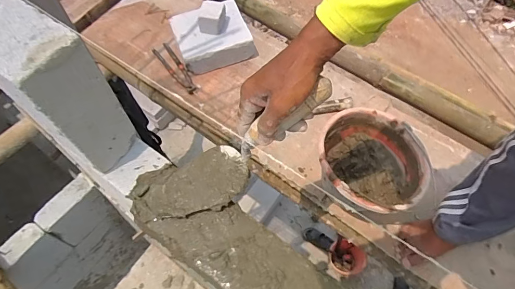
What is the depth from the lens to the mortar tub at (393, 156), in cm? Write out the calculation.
Edge pixels: (319, 161), (430, 161)
Actual size across the line of sight ≈ 25.7 cm
Size in the image = 430 - 319 = 111 px
Focal length ≈ 360 px
Distance = focal length · actual size / size in the image = 360 · 25.7 / 111 = 83.4 cm
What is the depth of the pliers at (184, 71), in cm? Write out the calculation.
Edge pixels: (155, 49), (192, 94)
Actual size across the line of sight ≈ 17.8 cm
Size in the image = √((192 - 155)² + (94 - 49)²) = 58 px
Distance = focal length · actual size / size in the image = 360 · 17.8 / 58 = 110.5 cm
